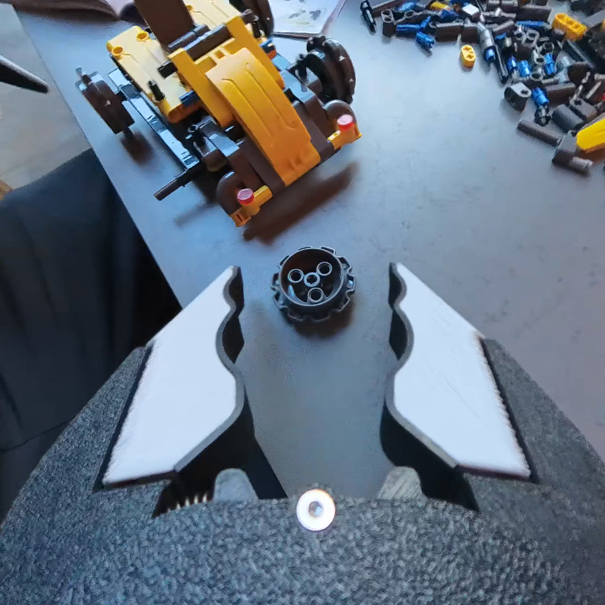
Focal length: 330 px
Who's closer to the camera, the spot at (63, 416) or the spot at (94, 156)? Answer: the spot at (63, 416)
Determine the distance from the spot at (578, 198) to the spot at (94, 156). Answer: 45.7 cm
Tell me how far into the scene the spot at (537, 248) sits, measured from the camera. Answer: 15.4 cm
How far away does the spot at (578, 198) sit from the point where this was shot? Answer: 16.1 cm
